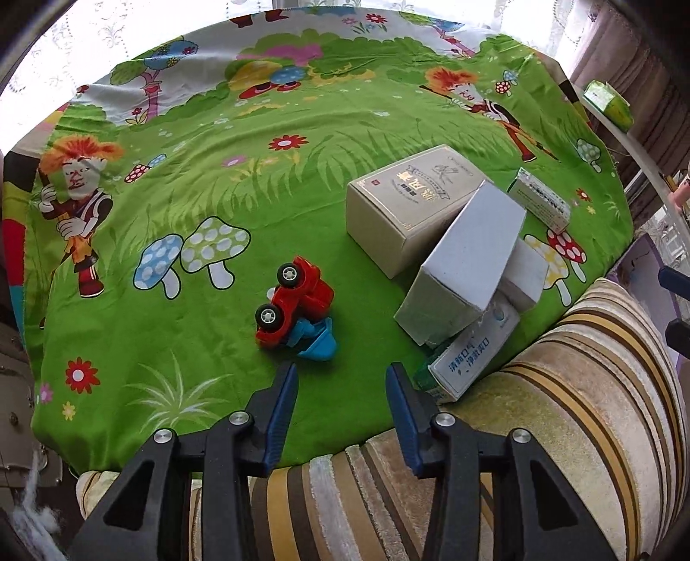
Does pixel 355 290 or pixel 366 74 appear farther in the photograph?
pixel 366 74

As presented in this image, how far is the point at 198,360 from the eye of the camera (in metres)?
0.152

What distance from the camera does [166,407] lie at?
13.6 cm

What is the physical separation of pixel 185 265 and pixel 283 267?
0.311ft

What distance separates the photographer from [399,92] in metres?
0.302

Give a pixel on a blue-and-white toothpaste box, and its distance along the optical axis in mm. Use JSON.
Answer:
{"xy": [470, 363], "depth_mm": 125}

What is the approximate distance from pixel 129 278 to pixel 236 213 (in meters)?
0.108

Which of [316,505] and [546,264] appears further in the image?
[546,264]

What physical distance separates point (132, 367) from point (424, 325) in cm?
19.3

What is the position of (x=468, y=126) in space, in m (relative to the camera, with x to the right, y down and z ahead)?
(0.172, -0.231, 0.272)

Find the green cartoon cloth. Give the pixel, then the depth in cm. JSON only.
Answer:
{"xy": [173, 181], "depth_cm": 22.3}

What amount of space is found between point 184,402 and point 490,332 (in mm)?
190

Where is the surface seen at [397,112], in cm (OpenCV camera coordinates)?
(7.3, -23.6, 27.3)

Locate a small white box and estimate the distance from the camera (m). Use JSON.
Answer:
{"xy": [542, 200], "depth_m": 0.193}

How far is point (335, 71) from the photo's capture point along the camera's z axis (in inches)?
12.46

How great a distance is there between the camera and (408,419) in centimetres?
7.9

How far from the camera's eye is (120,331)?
0.149 metres

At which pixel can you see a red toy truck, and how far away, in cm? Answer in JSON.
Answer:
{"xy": [294, 303], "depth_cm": 14.2}

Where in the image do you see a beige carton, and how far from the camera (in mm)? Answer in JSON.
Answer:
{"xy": [410, 203], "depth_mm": 142}

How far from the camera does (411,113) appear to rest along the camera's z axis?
0.274 m

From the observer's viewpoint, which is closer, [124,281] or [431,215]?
[431,215]

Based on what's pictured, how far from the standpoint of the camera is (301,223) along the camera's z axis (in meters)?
0.198
